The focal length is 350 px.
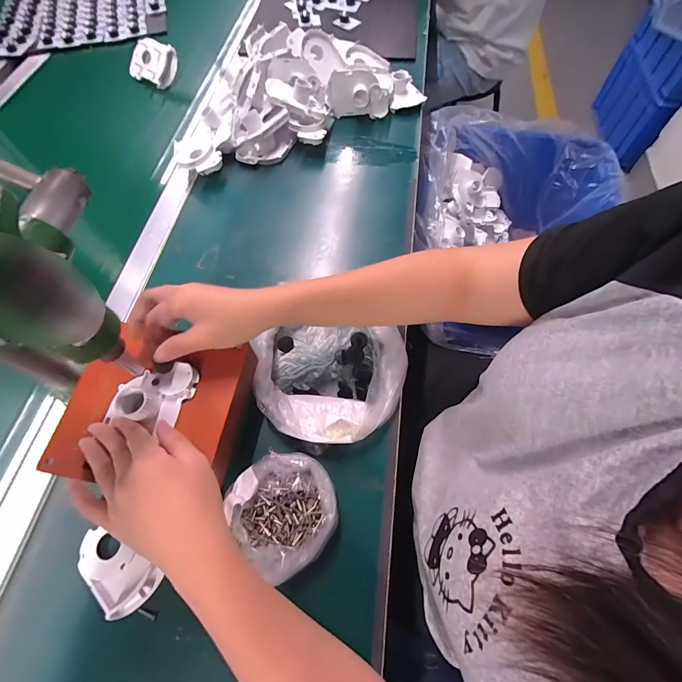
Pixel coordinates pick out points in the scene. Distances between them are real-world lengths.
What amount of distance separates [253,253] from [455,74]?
93.6 cm

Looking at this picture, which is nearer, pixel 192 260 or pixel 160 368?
pixel 160 368

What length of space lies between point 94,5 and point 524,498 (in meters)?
1.18

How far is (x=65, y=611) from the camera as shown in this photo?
32.7 centimetres

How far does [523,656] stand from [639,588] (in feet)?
0.23

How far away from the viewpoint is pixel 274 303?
1.041 feet

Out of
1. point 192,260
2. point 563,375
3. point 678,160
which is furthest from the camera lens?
point 678,160

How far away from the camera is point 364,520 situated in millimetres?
339

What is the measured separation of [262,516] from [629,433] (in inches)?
11.56

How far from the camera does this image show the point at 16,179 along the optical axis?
0.22 meters

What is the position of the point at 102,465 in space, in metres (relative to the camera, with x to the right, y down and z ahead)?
(-0.192, 0.100, 0.282)

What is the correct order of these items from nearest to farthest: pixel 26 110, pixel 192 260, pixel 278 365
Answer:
pixel 278 365, pixel 192 260, pixel 26 110

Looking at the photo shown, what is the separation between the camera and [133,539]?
0.25m

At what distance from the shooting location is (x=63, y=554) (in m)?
0.35

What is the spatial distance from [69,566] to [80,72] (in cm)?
93.5

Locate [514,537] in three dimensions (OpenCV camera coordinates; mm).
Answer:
(110, 125, 223)

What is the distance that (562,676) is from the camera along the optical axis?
6.35 inches

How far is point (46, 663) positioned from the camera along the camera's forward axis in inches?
12.18

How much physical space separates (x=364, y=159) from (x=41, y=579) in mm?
655

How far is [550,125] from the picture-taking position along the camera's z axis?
782 millimetres

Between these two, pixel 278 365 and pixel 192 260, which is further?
pixel 192 260

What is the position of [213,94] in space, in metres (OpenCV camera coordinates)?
(-0.219, -0.424, 0.601)

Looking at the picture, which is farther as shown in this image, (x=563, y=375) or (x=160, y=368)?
(x=160, y=368)
